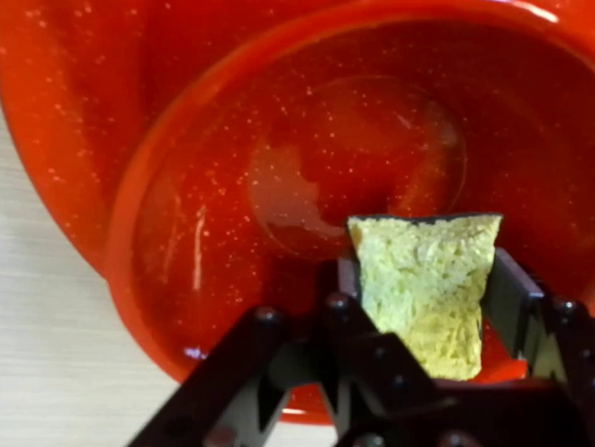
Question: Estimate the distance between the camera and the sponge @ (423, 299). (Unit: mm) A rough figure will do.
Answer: 151

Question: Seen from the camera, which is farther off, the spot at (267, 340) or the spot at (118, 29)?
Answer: spot at (118, 29)

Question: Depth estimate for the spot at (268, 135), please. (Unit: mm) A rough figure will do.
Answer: 165

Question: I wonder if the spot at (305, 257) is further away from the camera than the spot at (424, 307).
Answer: Yes

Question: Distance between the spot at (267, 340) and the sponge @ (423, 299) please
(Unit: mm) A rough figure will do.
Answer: 65

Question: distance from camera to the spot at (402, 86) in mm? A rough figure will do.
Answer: 158

